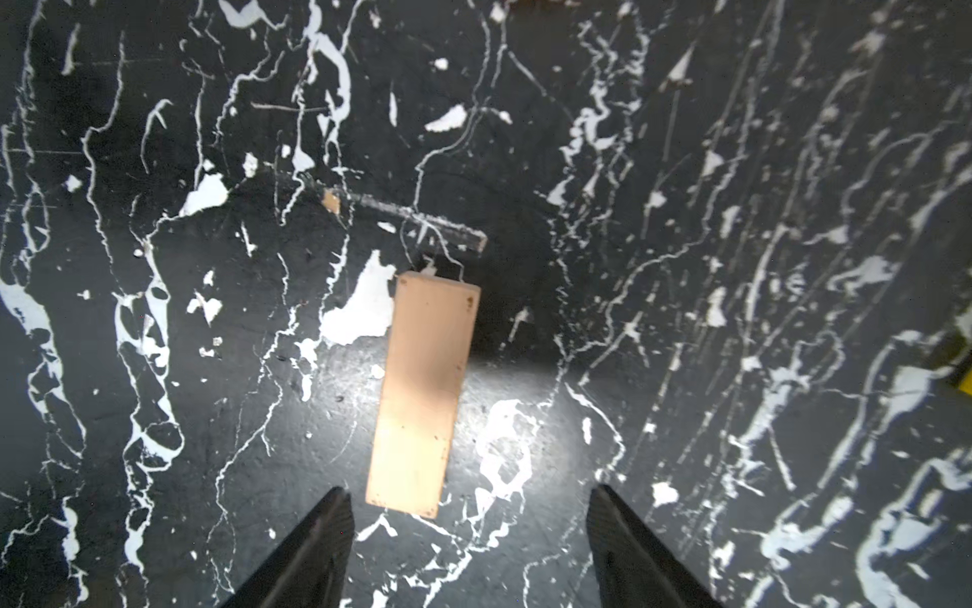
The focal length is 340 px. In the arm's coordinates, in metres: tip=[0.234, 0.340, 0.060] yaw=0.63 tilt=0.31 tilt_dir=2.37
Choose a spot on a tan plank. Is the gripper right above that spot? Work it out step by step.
Tan plank: pixel (437, 305)
Spot straight below the gripper: (480, 416)
Gap right in the image: about -0.016 m
Gap up in the image: about 0.046 m
Image right, in the arm's axes = (cos(yaw), sin(yaw)) = (cos(0.63), sin(0.63)) = (0.808, 0.589)
Image up, in the arm's axes = (-sin(yaw), cos(yaw)) = (-0.589, 0.808)
Move = gap right * image right + gap up * image up = -0.016 * (0.808, 0.589) + 0.046 * (-0.589, 0.808) = (-0.040, 0.028) m
New position = tip + move = (0.234, 0.340) + (-0.040, 0.028) = (0.194, 0.368) m
Length of the move = sqrt((-0.040)^2 + 0.028^2) = 0.049 m
Lined up (within 0.02 m)? 0.049 >= 0.02, so no
